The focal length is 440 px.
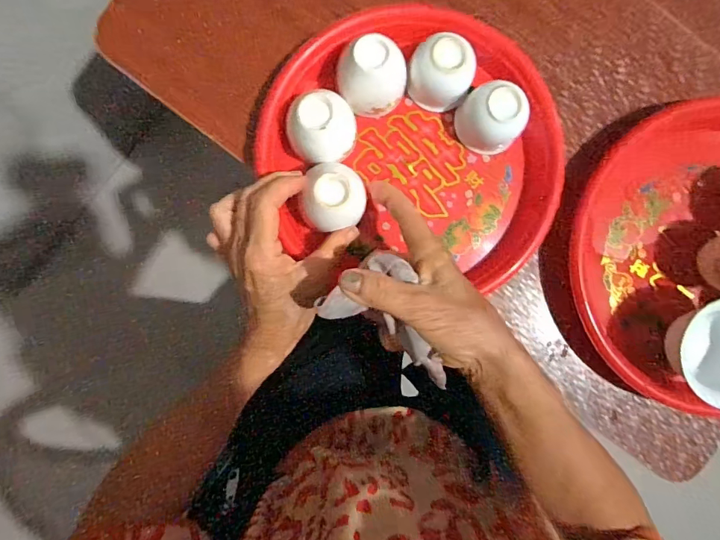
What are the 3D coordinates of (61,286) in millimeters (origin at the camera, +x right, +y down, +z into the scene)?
(-573, 31, 848)

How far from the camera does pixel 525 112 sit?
1.124ft

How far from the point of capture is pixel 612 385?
0.389 metres

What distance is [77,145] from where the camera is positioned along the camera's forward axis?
0.736m

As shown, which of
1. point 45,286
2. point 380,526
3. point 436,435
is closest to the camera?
point 380,526

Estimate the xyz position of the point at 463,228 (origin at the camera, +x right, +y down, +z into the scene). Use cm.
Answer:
(8.9, -3.6, 37.8)

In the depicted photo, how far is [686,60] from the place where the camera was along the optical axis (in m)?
0.384

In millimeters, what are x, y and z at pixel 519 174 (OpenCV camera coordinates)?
(137, -82, 379)

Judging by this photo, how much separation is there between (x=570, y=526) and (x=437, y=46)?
0.358m

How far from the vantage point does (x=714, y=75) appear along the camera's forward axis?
0.384m

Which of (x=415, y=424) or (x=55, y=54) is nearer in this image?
(x=415, y=424)

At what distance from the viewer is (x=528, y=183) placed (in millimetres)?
376

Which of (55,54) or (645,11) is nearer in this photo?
(645,11)

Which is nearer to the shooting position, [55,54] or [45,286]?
[55,54]

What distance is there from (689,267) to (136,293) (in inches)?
38.02

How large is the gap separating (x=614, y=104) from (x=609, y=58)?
0.039 metres

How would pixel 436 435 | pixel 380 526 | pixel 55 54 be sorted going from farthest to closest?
pixel 55 54
pixel 436 435
pixel 380 526

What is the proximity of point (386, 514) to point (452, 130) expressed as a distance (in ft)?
1.002

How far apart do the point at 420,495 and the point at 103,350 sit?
840 millimetres

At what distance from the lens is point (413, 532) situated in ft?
0.978

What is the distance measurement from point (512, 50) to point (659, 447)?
0.363 meters

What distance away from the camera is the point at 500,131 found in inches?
13.41

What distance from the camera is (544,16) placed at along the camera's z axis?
1.280 ft
